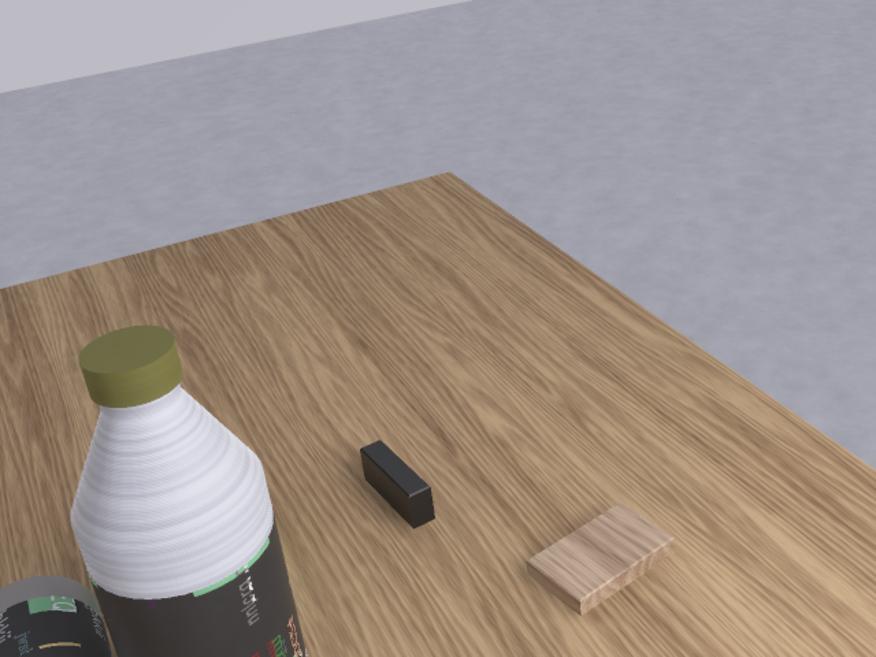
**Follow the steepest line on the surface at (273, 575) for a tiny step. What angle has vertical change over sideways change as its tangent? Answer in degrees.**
90

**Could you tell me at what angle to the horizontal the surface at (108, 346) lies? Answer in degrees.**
0

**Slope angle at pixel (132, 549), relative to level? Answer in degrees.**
65

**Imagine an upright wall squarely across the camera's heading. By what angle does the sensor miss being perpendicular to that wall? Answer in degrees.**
61

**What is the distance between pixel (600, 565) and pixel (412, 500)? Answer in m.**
0.103

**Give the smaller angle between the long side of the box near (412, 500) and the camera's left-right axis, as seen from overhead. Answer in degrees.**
59

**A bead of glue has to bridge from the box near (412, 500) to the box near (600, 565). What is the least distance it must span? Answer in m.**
0.066

